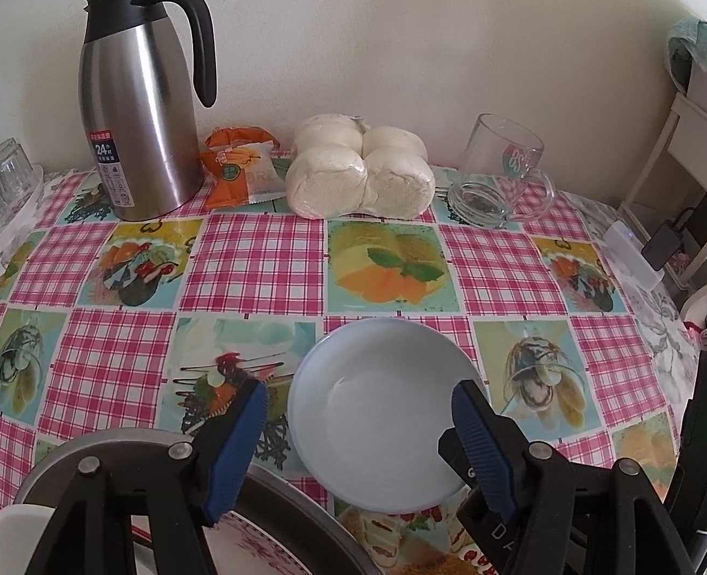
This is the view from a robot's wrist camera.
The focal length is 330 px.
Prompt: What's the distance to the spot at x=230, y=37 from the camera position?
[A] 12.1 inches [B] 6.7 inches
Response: [A] 12.1 inches

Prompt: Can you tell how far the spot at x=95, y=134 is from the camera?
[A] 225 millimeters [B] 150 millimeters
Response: [A] 225 millimeters

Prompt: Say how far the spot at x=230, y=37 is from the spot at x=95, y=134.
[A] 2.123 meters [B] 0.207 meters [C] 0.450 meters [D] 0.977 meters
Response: [B] 0.207 meters

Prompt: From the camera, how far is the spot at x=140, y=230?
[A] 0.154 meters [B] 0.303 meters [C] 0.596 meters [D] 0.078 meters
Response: [B] 0.303 meters

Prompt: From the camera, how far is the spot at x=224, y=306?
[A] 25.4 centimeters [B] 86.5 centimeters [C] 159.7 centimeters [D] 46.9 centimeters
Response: [A] 25.4 centimeters

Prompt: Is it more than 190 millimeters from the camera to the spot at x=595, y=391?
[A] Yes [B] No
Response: [A] Yes

